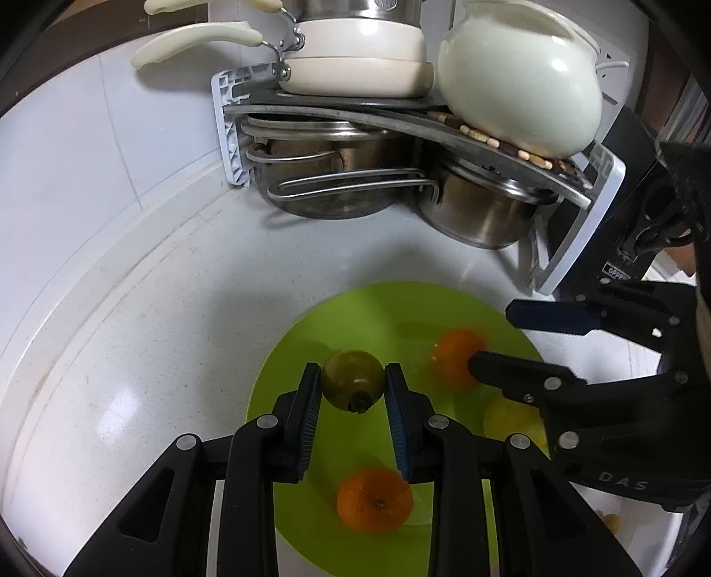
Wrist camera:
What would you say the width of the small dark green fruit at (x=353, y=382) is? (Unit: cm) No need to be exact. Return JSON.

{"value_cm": 3}

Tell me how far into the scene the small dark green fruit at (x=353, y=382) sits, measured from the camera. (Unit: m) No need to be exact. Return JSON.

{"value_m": 0.10}

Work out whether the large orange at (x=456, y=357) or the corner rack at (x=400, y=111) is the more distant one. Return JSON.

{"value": "corner rack"}

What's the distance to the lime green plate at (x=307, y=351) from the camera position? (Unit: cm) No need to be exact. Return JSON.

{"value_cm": 18}

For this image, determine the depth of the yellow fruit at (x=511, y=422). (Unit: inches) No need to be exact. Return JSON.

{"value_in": 5}

